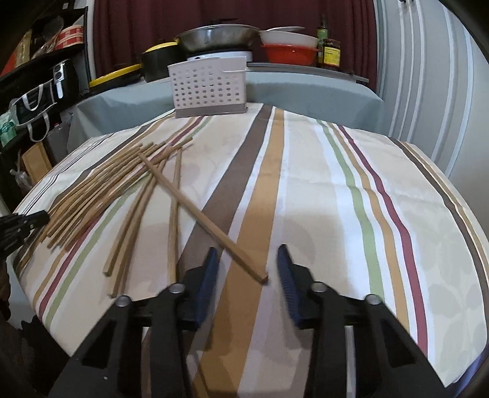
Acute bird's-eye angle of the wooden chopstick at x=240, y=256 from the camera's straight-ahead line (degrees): 45
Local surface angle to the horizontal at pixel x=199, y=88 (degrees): 90
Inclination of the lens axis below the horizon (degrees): 40
